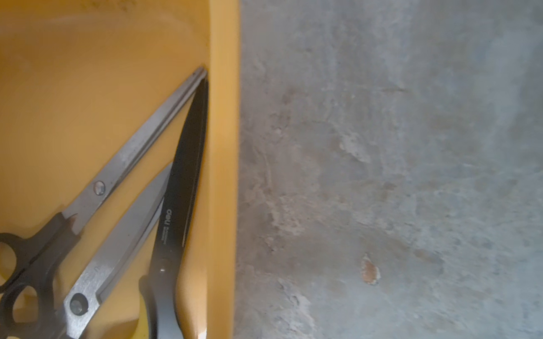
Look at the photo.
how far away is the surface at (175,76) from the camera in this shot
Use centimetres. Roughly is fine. 14
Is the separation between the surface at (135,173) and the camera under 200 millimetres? Yes.
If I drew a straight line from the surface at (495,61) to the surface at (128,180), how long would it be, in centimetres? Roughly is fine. 17
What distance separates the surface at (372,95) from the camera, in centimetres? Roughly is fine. 14
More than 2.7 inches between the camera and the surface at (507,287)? Yes.
